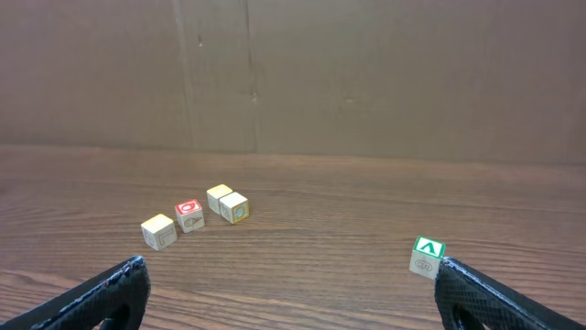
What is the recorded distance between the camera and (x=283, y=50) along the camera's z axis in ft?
1.84

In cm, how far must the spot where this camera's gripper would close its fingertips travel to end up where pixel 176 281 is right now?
28.4

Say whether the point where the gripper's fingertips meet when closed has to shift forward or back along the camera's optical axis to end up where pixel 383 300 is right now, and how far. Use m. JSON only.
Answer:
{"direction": "forward", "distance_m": 0.205}

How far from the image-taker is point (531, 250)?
357 mm

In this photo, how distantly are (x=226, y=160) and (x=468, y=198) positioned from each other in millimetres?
443

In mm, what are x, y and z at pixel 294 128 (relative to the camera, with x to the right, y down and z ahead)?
(8, -73, 623)

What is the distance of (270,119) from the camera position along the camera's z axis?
2.045 ft

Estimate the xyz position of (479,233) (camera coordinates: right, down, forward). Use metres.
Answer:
(0.249, 0.092, 0.388)

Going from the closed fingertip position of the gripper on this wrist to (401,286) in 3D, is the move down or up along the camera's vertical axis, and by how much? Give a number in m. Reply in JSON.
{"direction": "down", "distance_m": 0.096}

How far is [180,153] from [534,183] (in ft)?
2.23

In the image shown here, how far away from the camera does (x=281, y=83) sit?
1.932ft

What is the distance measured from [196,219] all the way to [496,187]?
0.48 meters

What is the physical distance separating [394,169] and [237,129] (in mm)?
332

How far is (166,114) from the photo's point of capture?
65.9cm

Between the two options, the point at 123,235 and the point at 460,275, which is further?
the point at 123,235

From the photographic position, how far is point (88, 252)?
1.235ft

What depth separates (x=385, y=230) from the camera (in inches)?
15.70

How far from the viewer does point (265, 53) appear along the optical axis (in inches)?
22.44

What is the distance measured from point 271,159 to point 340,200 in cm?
19.8

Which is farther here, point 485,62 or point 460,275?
point 485,62

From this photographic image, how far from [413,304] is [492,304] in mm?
259

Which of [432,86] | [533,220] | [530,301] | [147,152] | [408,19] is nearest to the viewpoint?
[530,301]

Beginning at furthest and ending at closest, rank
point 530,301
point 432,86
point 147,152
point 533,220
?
point 147,152
point 432,86
point 533,220
point 530,301

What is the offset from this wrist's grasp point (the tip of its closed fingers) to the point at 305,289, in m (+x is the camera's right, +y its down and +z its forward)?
(0.016, 0.098, 0.220)

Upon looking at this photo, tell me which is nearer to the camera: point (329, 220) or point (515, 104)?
point (329, 220)

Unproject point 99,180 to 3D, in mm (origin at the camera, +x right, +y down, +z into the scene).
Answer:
(-360, 31, 555)

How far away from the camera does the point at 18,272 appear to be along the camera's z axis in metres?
0.35
